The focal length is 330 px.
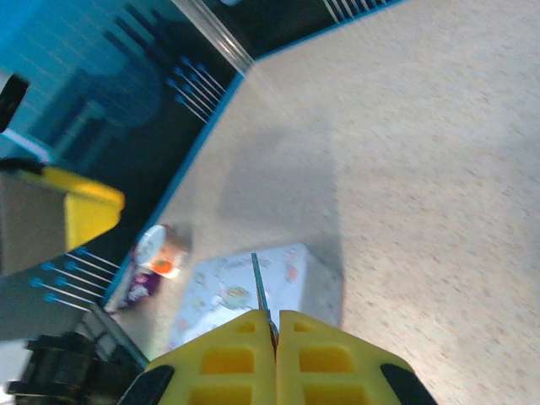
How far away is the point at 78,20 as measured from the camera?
0.683 m

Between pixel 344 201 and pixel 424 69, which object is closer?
pixel 344 201

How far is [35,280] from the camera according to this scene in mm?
665

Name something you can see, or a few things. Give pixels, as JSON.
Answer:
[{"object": "key", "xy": [258, 283]}]

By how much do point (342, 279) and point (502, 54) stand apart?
313 mm

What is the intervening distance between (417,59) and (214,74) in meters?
0.587

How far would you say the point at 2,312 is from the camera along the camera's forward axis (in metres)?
0.634

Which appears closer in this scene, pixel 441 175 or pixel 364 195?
pixel 441 175

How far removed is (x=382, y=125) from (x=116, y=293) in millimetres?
621

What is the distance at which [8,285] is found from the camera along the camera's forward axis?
0.637 metres

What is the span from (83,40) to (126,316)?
57.7 cm

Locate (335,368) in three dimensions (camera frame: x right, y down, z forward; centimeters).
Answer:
(1.4, 3.6, 7.2)

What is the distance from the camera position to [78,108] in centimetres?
69.4

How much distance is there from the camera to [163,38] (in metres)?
0.798

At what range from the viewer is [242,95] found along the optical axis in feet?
2.681

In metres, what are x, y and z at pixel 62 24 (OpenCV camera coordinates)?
(-0.424, -0.370, 0.665)

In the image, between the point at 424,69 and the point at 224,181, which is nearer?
the point at 424,69

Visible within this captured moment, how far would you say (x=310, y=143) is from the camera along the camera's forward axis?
0.521m
